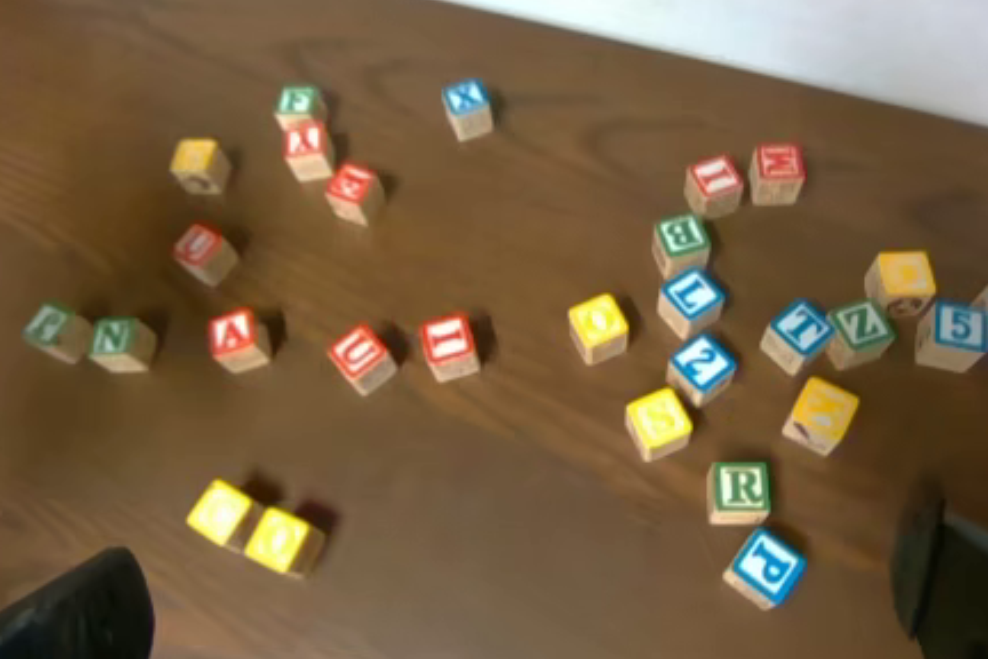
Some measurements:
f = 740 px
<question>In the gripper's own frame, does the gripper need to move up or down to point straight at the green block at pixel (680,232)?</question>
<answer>down</answer>
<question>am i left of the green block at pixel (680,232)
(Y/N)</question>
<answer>Y</answer>
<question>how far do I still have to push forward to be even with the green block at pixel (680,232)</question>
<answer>40.4 centimetres</answer>
